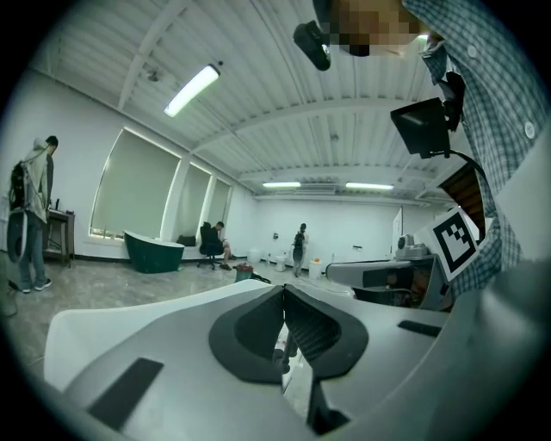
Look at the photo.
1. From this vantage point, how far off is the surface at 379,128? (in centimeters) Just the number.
172
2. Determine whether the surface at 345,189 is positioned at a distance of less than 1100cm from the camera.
Yes
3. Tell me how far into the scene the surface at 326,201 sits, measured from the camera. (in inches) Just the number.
187
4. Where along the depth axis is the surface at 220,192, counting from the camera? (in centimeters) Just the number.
438
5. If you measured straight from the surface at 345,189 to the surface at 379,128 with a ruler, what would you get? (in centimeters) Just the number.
278
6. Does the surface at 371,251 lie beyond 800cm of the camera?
No
